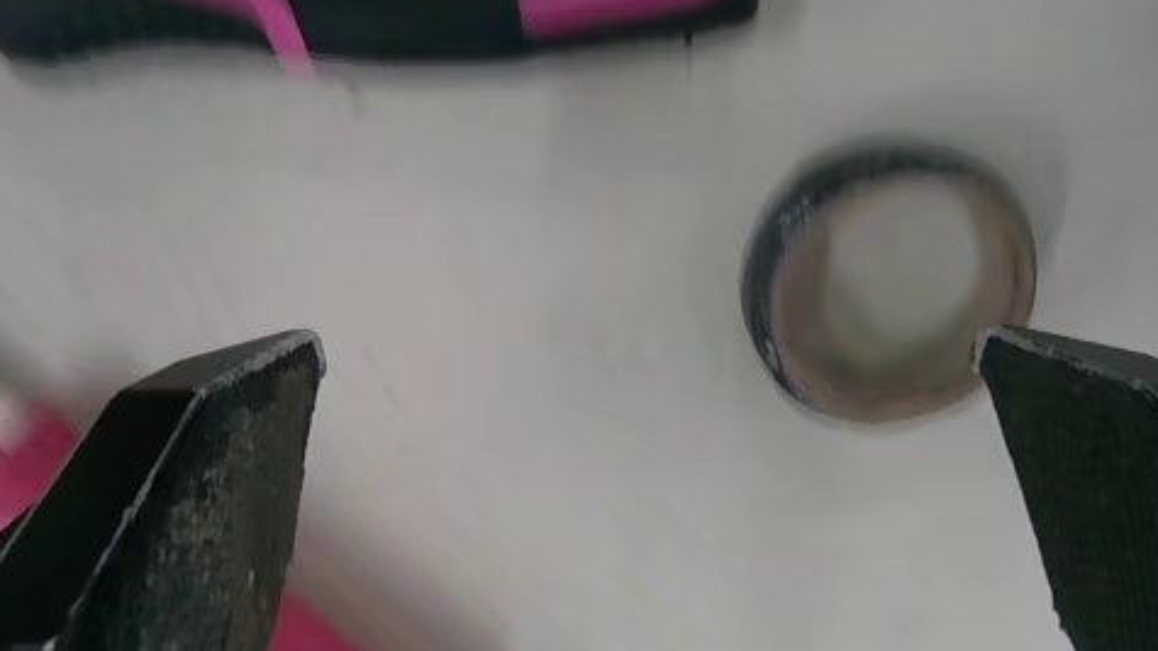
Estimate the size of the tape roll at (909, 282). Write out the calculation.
True size ≈ 4.4 cm
Edge pixels: (742, 282), (1034, 282)
Size in the image = 1034 - 742 = 292 px
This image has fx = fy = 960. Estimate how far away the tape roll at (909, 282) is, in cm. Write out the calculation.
Distance = focal length × true size / size in the image = 960 × 4.4 / 292 = 14.5 cm
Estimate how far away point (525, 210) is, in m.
0.136
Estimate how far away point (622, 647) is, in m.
0.163
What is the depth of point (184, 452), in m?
0.067
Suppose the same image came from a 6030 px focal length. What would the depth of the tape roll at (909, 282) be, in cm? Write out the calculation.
Distance = focal length × true size / size in the image = 6030 × 4.4 / 292 = 90.9 cm
